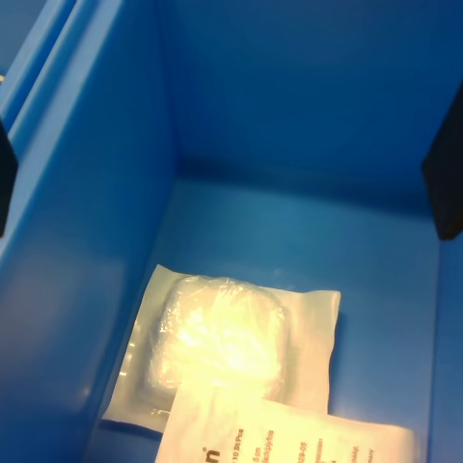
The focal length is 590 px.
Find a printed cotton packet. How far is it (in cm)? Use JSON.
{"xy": [285, 439], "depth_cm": 22.7}
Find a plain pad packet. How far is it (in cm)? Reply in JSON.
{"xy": [222, 342], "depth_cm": 24.2}
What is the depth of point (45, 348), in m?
0.193
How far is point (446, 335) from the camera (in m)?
0.252
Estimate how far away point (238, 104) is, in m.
0.274
